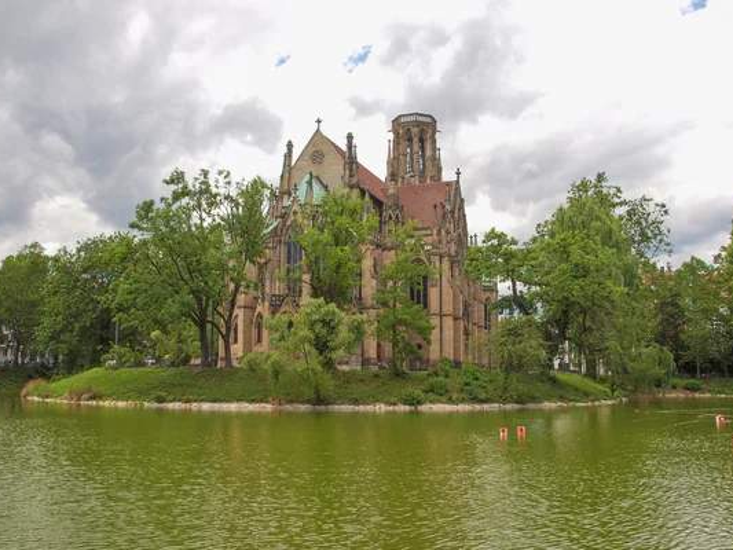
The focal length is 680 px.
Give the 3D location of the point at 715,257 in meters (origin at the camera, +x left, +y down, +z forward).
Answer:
(-29.91, -1.47, 59.09)

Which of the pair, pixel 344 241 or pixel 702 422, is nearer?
pixel 702 422

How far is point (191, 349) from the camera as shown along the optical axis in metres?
55.3

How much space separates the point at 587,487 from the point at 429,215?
48.0 metres

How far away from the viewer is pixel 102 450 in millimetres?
20103

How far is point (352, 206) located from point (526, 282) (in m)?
12.5

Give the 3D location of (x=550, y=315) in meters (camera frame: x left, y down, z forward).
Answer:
(-11.99, 2.64, 44.70)

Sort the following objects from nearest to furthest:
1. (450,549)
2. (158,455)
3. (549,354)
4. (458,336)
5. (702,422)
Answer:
(450,549) → (158,455) → (702,422) → (549,354) → (458,336)

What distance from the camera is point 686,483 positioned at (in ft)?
51.1

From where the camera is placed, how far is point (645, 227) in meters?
57.6

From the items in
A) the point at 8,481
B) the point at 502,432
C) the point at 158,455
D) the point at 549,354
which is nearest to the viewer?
the point at 8,481

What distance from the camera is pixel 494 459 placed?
1899 cm

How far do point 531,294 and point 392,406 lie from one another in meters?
11.9

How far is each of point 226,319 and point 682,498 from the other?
36.9 meters

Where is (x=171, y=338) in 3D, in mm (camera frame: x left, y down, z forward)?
(16864, 5522, 58561)

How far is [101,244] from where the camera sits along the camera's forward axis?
200ft

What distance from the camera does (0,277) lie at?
234 feet

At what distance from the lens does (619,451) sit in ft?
68.0

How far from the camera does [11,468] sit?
17001 millimetres

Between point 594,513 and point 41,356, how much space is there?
248ft

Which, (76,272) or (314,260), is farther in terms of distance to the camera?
(76,272)

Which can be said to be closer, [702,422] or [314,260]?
[702,422]

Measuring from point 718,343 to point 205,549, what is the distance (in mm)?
73864
